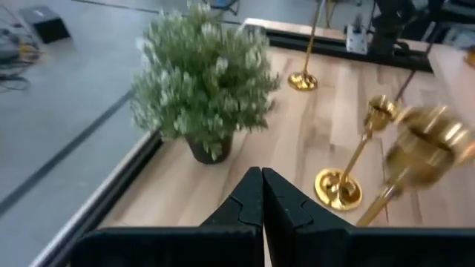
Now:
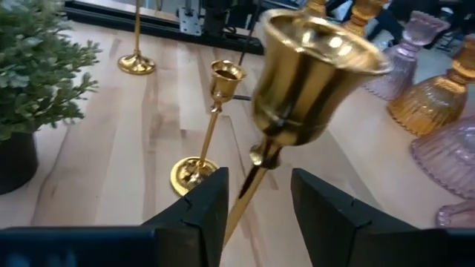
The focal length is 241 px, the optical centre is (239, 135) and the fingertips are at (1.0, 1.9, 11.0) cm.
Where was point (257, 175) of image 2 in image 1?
[378, 201]
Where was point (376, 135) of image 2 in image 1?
out of view
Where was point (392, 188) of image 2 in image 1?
out of view
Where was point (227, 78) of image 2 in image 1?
[381, 113]
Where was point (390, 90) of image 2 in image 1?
out of view
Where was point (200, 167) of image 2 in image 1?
[341, 181]
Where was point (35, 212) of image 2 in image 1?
[226, 181]
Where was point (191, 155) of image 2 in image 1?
[335, 168]
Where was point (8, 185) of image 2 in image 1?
[214, 159]
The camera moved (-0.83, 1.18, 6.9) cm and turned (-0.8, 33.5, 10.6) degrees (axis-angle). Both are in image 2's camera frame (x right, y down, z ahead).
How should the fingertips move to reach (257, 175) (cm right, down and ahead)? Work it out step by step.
In image 1: (378, 201)
Lens distortion: small, but the parallax is too slight for a reliable depth
Estimated depth ≈ 8.8 cm
Right of the camera = (x − centre x) × depth / focal length = (257 − 239) × 8.8 / 241 = 0.7 cm
Down from the camera = (y − centre y) × depth / focal length = (175 − 135) × 8.8 / 241 = 1.5 cm
Offset = (right, down, depth) − fingertips = (0.7, 1.5, 8.8) − (1.0, 1.9, 11.0) = (-0.3, -0.4, -2.2) cm
Is that point where the fingertips would close? maybe
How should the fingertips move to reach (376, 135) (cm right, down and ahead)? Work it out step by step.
In image 1: out of view, so can't triangulate
Estimated depth ≈ 21.8 cm
Right of the camera = (x − centre x) × depth / focal length = (376 − 239) × 21.8 / 241 = 12.4 cm
Down from the camera = (y − centre y) × depth / focal length = (135 − 135) × 21.8 / 241 = 0.0 cm
Offset = (right, down, depth) − fingertips = (12.4, 0.0, 21.8) − (1.0, 1.9, 11.0) = (11.4, -1.9, 10.8) cm
Is that point where the fingertips would close? no
